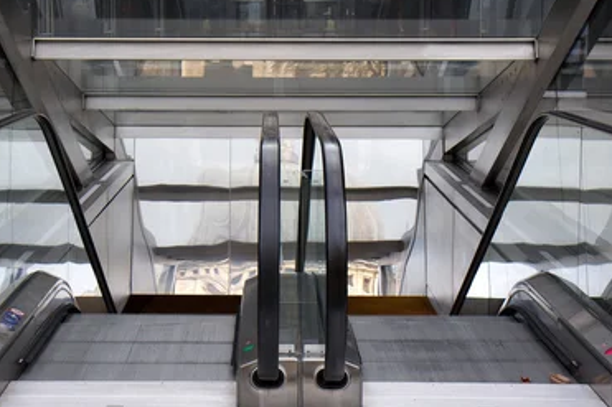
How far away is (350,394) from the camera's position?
3390mm

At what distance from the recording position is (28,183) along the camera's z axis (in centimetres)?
570

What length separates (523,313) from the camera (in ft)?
17.1

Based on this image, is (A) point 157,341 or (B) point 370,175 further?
(B) point 370,175

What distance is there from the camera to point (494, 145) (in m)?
9.50

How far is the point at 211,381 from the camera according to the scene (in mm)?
3795

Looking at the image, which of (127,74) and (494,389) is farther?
(127,74)

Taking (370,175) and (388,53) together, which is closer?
(388,53)

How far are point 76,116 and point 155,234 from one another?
4212 mm

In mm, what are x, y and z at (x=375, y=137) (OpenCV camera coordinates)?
(956, -915, 13604)

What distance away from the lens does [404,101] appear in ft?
36.1

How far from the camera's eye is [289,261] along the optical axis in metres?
3.90

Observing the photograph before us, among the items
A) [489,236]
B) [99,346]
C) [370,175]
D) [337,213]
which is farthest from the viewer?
[370,175]

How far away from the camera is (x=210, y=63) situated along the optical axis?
10338mm

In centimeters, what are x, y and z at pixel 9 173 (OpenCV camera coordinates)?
(-159, -16, 514)

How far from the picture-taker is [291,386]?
3.37 metres

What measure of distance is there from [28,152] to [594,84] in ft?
13.4

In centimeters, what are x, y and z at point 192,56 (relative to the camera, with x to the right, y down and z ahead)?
(-93, -119, 789)

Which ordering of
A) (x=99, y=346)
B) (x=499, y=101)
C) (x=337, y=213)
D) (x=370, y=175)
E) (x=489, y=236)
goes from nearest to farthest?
(x=337, y=213)
(x=99, y=346)
(x=489, y=236)
(x=499, y=101)
(x=370, y=175)

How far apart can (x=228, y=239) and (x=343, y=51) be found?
702cm

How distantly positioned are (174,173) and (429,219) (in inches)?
143

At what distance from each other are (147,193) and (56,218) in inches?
294

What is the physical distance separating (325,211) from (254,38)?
487cm
